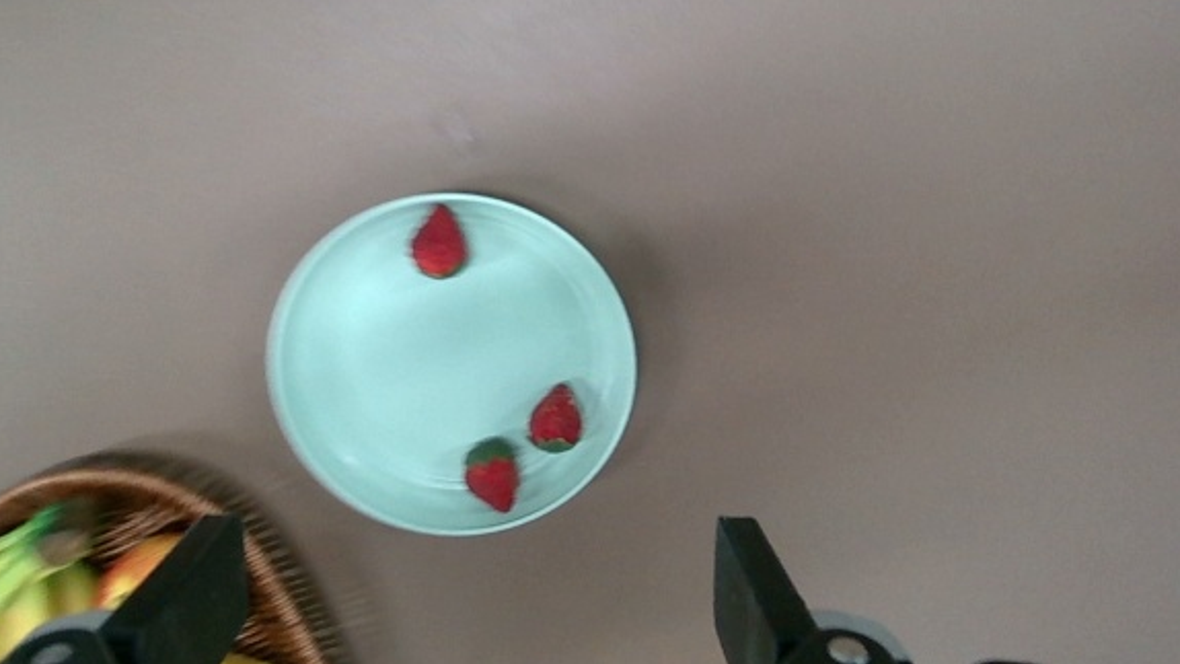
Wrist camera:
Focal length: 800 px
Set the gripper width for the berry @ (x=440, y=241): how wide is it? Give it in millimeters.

28 millimeters

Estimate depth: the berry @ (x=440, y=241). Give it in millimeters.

416 millimeters

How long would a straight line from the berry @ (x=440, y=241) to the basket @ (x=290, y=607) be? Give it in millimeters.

233 millimeters

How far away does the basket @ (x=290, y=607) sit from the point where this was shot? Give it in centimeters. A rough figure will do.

45 centimeters

